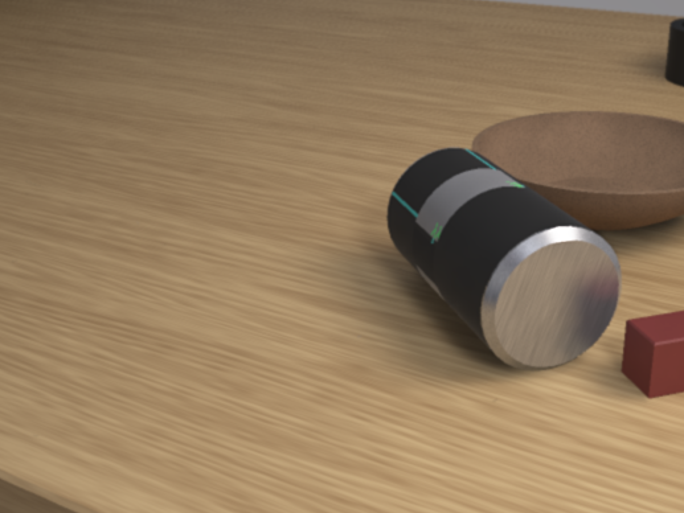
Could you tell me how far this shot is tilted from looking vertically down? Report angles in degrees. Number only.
66
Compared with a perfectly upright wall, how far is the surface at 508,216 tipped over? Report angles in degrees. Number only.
71
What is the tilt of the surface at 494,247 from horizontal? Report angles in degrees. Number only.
44
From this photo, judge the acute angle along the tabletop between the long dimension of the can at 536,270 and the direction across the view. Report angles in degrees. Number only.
73
